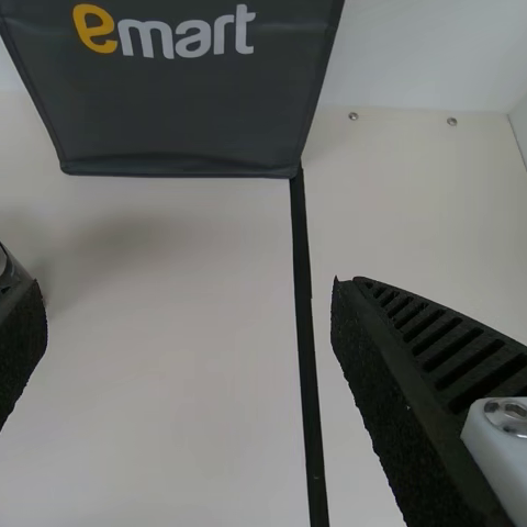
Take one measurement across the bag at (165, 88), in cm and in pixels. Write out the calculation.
Physical size ≈ 28.8 cm
Opposite edges: (27, 88), (320, 88)
Apparent size = 320 − 27 = 293 px
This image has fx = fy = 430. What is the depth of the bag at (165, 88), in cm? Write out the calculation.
Depth = focal length × physical size / apparent size = 430 × 28.8 / 293 = 42.3 cm
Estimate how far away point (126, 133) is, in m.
0.47
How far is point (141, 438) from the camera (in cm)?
40.9
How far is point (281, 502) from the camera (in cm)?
39.0
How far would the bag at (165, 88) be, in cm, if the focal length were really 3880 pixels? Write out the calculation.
Depth = focal length × physical size / apparent size = 3880 × 28.8 / 293 = 381.4 cm
